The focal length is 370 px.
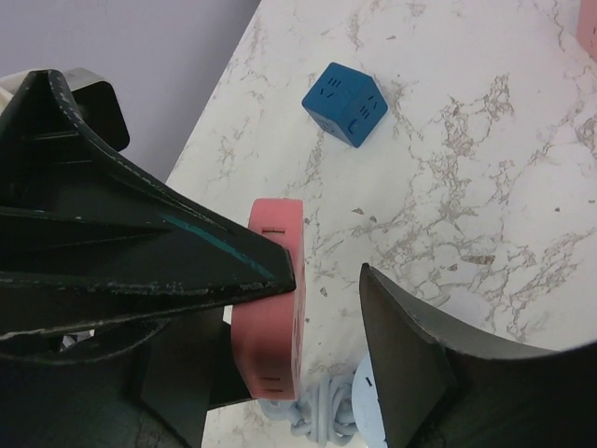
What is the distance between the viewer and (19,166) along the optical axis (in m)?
0.107

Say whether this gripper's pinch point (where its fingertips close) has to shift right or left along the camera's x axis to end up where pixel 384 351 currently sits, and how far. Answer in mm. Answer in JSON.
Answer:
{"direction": "right", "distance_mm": 28}

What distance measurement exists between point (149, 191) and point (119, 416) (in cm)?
6.6

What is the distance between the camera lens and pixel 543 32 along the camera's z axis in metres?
0.349

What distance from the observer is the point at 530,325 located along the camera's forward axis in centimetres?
27.5

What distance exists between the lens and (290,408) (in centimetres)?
35.1

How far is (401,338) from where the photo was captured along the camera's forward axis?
8.9cm

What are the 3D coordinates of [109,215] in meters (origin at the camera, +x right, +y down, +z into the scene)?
(-0.053, -0.003, 0.104)

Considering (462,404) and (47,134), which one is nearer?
(462,404)

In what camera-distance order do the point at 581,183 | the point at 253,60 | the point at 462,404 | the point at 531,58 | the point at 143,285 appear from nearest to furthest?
1. the point at 462,404
2. the point at 143,285
3. the point at 581,183
4. the point at 531,58
5. the point at 253,60

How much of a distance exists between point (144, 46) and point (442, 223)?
20.21 inches

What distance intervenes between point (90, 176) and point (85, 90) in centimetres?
8.9

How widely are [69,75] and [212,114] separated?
0.419 meters

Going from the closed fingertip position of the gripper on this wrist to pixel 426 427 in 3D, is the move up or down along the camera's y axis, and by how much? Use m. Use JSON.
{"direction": "down", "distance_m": 0.020}

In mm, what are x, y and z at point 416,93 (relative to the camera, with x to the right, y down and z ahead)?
(132, -144, 400)

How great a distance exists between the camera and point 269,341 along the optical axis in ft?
0.324

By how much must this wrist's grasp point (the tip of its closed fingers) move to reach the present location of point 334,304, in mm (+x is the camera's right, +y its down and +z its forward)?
(39, 59, 216)

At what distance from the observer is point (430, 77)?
39.7cm

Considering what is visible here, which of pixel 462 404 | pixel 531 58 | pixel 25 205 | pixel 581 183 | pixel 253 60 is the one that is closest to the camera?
pixel 462 404

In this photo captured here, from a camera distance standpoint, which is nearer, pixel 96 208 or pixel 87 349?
pixel 87 349

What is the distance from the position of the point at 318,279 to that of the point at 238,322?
0.289 metres

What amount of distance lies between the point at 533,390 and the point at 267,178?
442mm

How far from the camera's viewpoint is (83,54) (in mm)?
504

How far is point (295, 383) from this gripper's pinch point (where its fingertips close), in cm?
4.4

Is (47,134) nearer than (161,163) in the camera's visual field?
Yes

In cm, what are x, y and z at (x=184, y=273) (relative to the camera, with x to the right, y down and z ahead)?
(-2.8, 1.2, 9.1)

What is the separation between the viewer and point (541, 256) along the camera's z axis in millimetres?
287
